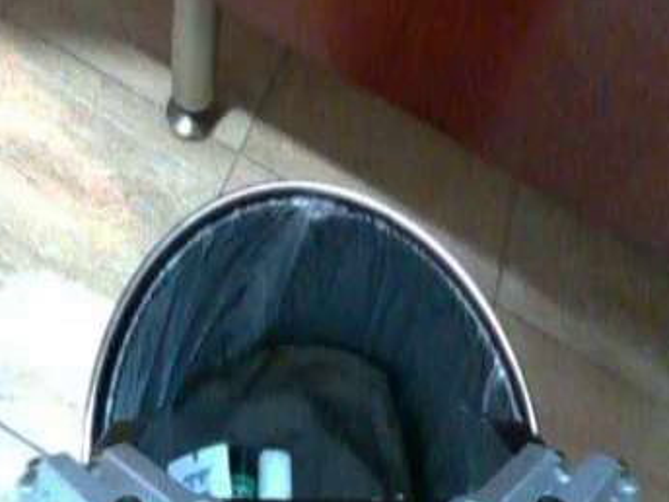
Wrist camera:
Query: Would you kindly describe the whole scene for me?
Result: The view looks down into a round bin with a shiny rim and a dark plastic liner, with small white and dark-green shapes visible near the bottom of the photo. Grey gripper jaws reach in from the two lower corners. The bin stands on a light tiled floor, with a pale furniture-like leg at the upper left and a reddish surface at the upper right.
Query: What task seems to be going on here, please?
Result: Possibly dropping something into a bin
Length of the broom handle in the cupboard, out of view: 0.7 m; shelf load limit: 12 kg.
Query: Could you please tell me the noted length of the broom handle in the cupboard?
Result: 0.7 m
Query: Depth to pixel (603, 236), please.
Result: about 77.0 centimeters
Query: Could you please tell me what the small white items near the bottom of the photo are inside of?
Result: They are inside a round bin with a dark plastic liner.
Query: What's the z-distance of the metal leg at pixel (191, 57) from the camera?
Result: about 62.3 centimeters
